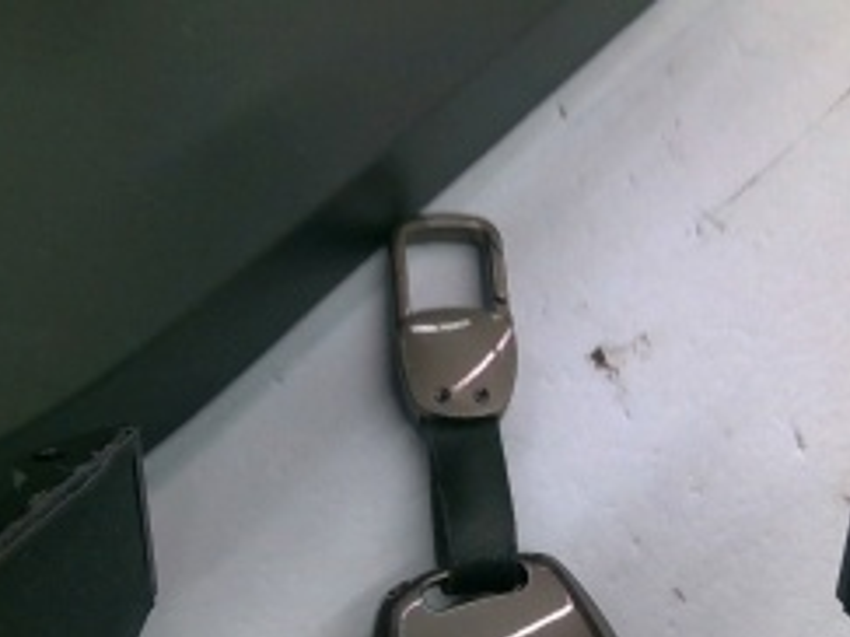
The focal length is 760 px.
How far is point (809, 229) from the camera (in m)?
0.16
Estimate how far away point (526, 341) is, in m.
0.14
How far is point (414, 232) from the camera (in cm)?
14.4
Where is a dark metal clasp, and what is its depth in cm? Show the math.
Position in the image: (459, 344)
Opposite edges: (396, 322), (507, 312)
Span in pixels = √((507 - 396)² + (322 - 312)²) = 111 px
Real span ≈ 2.0 cm
Depth = focal length · real span / span in pixels = 760 · 2.0 / 111 = 13.7 cm
